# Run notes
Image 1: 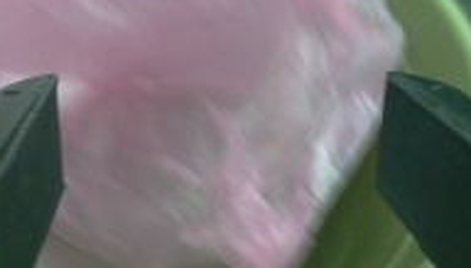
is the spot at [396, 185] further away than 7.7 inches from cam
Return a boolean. false
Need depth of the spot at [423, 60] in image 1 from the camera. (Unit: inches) roughly 8.4 inches
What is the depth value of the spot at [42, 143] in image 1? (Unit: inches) roughly 3.5 inches
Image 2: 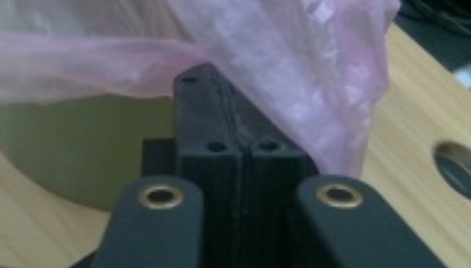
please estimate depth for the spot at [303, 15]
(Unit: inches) roughly 4.4 inches
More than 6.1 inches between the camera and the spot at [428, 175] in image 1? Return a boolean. false
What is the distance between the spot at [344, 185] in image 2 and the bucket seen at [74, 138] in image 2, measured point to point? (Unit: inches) roughly 6.3 inches
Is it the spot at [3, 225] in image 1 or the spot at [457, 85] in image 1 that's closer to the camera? the spot at [3, 225] in image 1
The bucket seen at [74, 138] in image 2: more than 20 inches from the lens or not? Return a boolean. false
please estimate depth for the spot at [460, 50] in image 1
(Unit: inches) roughly 7.8 inches
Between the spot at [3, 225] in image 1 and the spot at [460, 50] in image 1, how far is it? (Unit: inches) roughly 6.8 inches
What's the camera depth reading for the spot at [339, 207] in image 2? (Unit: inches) roughly 2.9 inches
